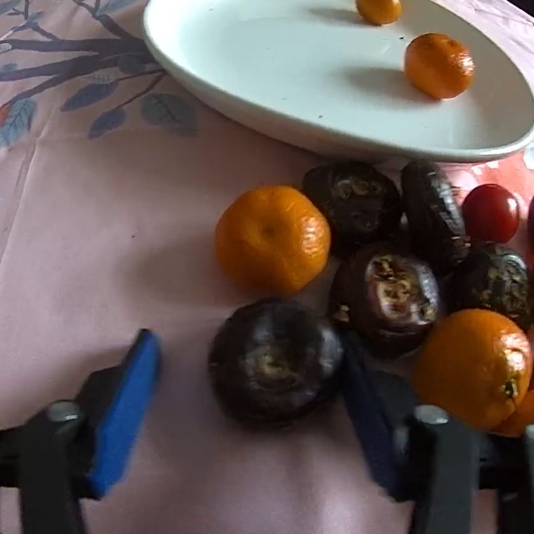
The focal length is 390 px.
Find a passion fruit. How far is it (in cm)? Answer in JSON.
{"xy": [275, 358], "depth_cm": 10.5}
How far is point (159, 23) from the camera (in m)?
0.196
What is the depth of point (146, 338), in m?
0.111
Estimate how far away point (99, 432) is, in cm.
6.9
